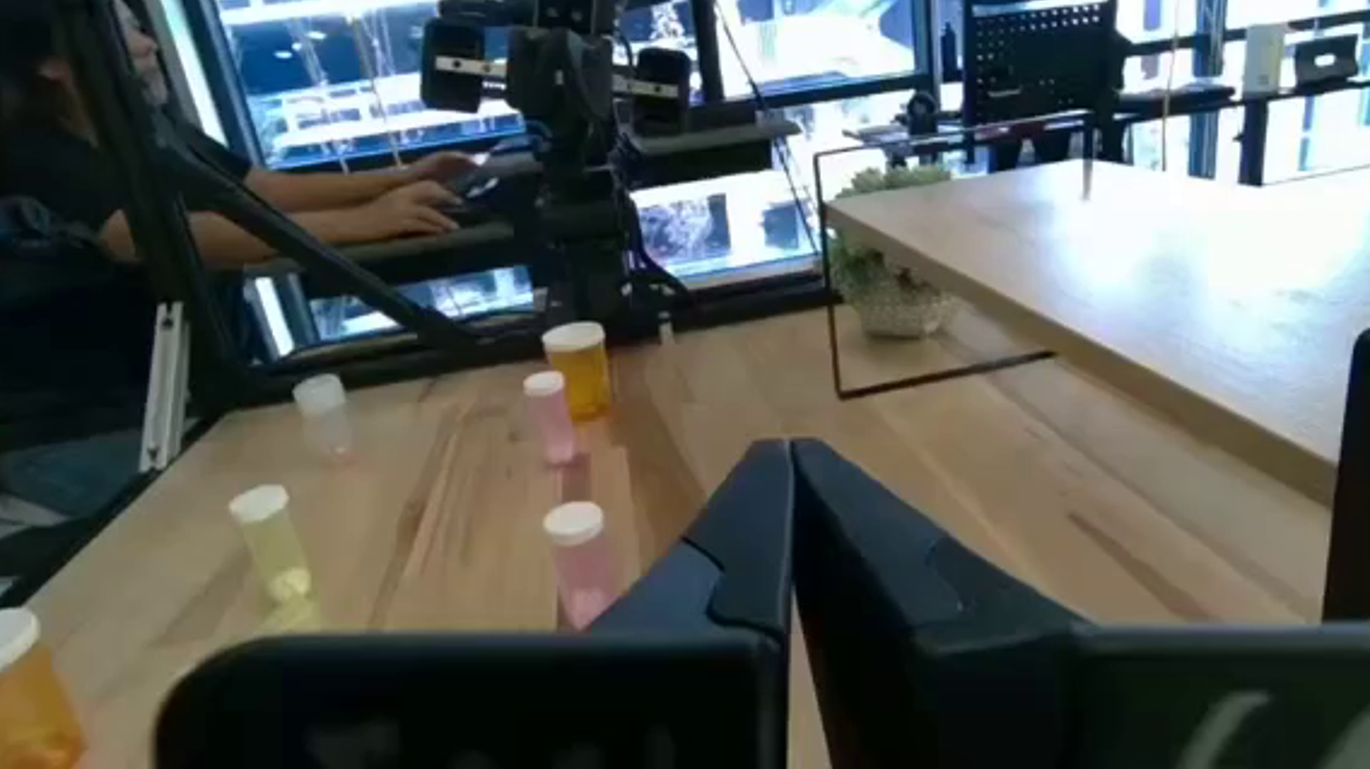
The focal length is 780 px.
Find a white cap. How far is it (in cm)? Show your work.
Position in the image: (575, 524)
Opposite edges: (548, 536), (602, 509)
Size in the image = sqrt((602 - 548)^2 + (536 - 509)^2) = 60 px
Real size: about 2.6 cm
Depth = focal length * real size / size in the image = 780 * 2.6 / 60 = 33.8 cm
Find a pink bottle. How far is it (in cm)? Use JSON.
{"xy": [543, 384], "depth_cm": 52.0}
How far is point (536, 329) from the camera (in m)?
0.760
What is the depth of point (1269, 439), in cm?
19.0
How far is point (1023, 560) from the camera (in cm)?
38.3
